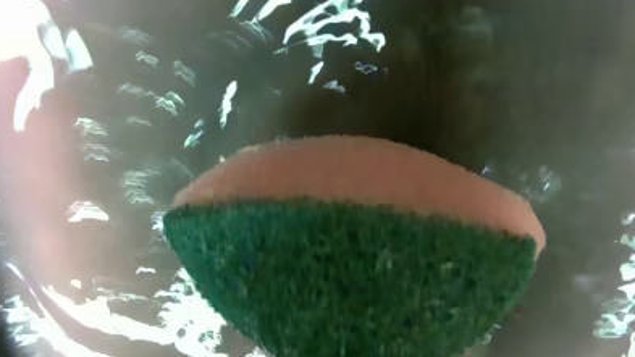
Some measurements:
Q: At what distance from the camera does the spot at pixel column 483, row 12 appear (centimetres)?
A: 10 centimetres.
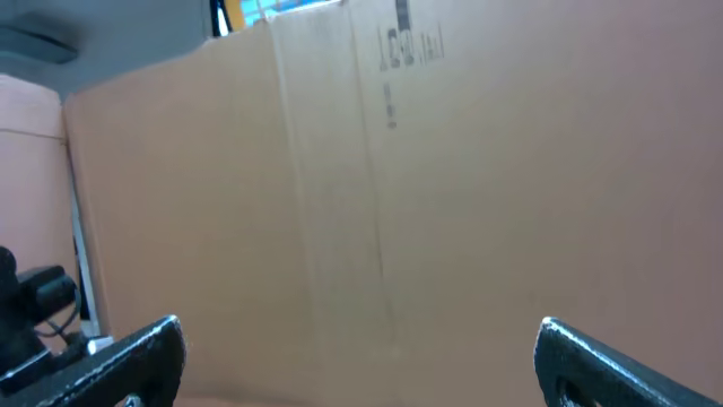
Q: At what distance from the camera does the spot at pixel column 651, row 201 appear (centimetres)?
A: 52 centimetres.
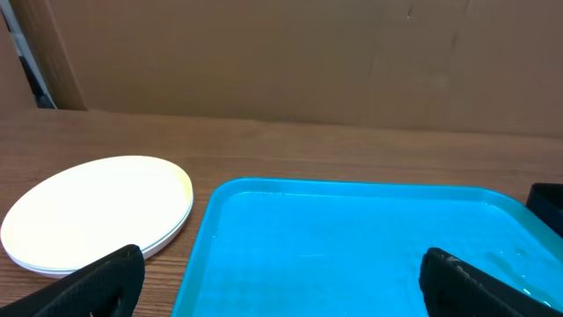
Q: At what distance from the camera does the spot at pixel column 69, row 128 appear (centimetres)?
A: 53 centimetres.
